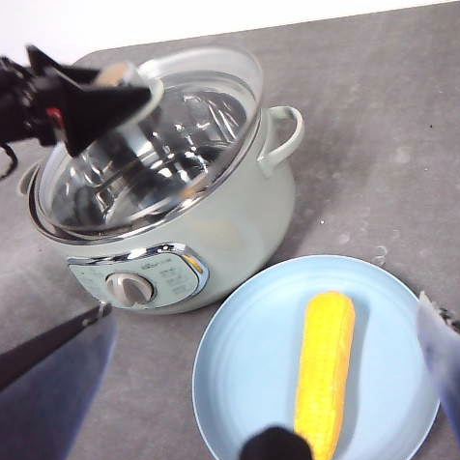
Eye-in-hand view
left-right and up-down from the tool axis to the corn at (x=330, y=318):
48 mm right, then 118 mm down
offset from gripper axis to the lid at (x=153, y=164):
137 mm left, then 41 mm down
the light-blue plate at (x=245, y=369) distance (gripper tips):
262 mm
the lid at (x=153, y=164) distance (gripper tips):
419 mm
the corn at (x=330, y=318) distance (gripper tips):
222 mm
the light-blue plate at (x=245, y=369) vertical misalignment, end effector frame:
177 mm down
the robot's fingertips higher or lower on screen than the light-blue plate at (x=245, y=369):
higher
